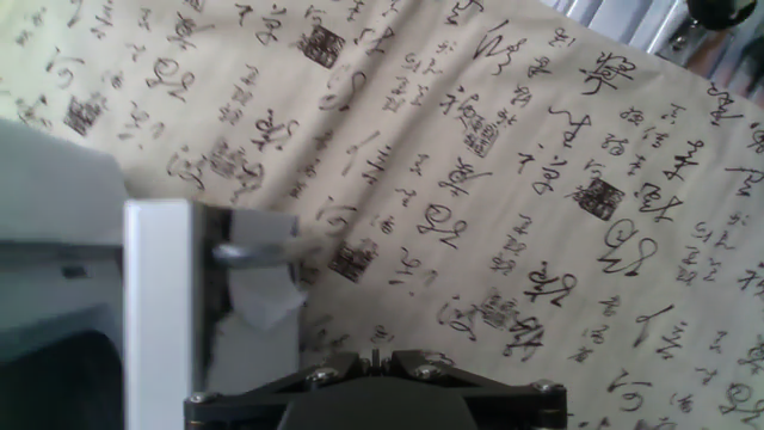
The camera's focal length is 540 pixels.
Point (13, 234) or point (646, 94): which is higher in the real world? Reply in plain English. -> It's point (13, 234).
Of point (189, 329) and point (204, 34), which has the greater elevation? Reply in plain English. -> Point (189, 329) is higher.
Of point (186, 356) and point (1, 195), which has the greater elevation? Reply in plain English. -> Point (186, 356) is higher.
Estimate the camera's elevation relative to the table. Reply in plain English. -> It's 49.3 cm up.
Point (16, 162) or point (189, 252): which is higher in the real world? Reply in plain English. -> Point (189, 252) is higher.
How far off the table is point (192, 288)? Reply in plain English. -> It's 26.0 cm up.
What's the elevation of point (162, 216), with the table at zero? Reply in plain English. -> It's 26.3 cm up.
